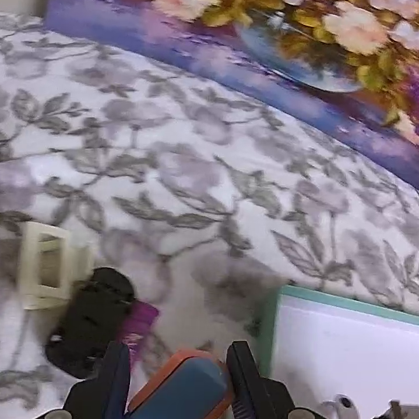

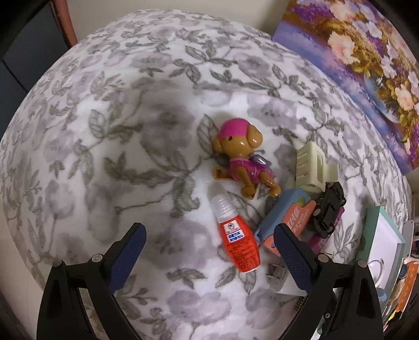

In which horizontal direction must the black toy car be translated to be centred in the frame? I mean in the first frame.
right
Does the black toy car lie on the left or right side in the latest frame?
right
